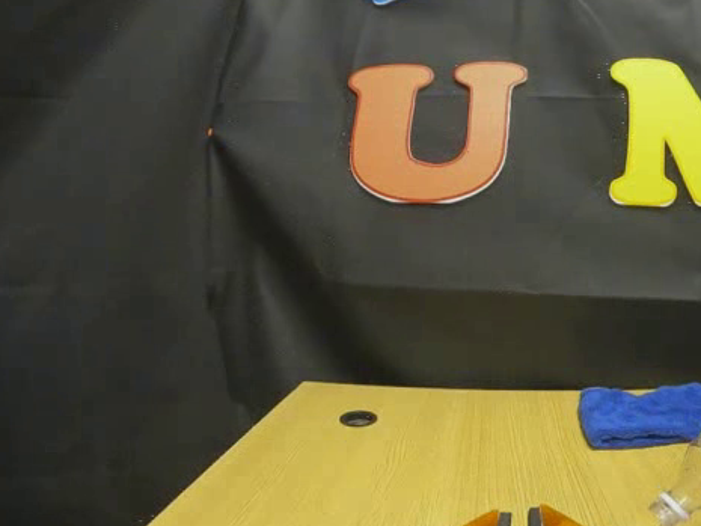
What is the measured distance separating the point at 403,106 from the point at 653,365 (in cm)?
65.5

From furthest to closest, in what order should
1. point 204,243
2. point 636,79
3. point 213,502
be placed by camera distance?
point 204,243 > point 636,79 > point 213,502

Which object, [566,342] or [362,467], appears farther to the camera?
[566,342]

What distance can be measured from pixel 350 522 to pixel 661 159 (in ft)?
2.36

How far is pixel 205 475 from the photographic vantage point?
468 millimetres

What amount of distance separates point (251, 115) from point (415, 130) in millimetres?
321

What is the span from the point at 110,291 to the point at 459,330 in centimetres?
57.4

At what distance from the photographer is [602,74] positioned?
676 millimetres

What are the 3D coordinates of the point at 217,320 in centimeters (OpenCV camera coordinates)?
(-25.3, 11.1, 87.9)

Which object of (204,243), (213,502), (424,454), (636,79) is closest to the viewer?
(213,502)

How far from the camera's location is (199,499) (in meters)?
0.42

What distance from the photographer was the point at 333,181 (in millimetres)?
834

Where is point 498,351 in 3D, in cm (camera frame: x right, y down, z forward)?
(23.2, 16.1, 72.6)

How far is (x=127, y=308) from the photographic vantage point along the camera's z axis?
0.73 meters

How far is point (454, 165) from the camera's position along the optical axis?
765 mm

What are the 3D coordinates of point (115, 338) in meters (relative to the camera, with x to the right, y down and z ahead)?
(-0.390, 0.117, 0.707)

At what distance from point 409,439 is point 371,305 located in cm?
29.6

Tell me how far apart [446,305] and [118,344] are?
546 millimetres

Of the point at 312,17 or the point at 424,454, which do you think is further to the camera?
the point at 312,17

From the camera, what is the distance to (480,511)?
38.2 centimetres

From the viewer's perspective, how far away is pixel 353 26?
33.91 inches

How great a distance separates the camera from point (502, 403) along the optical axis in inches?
26.18

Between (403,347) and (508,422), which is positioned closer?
(508,422)
